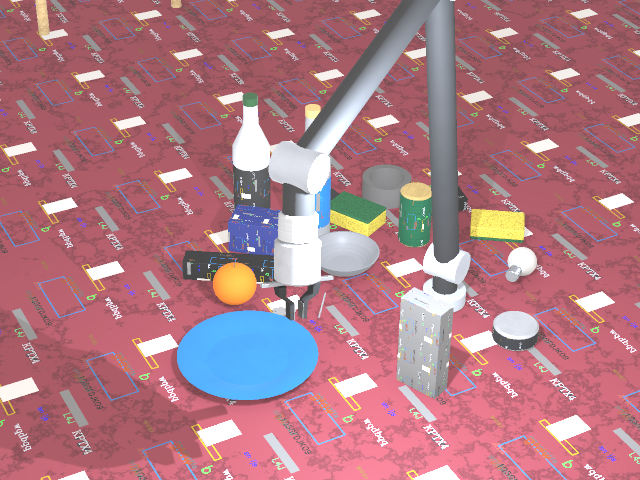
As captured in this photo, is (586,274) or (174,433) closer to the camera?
(174,433)

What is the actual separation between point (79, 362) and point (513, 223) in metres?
0.940

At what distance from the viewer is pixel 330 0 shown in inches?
148.35

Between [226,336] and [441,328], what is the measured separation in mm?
439

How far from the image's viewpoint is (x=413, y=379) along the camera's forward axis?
2.386 m

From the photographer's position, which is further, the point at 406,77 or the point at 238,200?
the point at 406,77

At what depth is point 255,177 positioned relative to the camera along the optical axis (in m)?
2.726

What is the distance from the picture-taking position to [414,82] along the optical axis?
132.54 inches

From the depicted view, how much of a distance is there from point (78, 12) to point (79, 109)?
0.554 m

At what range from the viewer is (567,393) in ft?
7.847

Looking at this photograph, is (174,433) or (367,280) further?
(367,280)

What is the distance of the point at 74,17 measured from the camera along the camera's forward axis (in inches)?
143.92

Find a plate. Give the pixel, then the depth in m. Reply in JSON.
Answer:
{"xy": [247, 355], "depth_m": 2.462}

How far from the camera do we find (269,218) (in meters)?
2.718

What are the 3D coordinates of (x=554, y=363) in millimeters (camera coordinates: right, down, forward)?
(429, 226, 2461)

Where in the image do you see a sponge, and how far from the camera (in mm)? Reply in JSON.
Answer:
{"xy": [497, 225], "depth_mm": 2780}

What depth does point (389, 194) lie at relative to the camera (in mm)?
2863

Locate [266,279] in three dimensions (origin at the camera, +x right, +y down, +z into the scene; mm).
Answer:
(-105, 78, 2645)

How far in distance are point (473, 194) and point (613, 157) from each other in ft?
1.226
